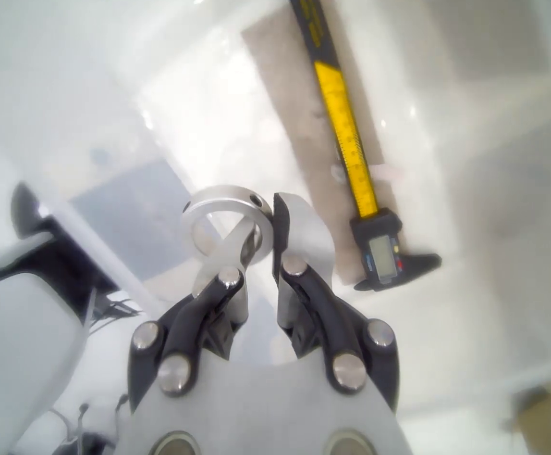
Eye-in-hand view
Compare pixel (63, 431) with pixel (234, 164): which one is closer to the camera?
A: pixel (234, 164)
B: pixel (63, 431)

A: pixel (234, 164)

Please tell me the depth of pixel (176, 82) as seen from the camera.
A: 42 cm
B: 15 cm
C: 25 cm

B: 15 cm

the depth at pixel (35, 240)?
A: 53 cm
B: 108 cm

A: 53 cm

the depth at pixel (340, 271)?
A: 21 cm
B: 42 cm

A: 21 cm

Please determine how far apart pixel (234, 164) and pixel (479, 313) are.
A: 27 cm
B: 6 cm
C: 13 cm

A: 27 cm

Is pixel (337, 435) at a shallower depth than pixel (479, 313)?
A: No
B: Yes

B: Yes

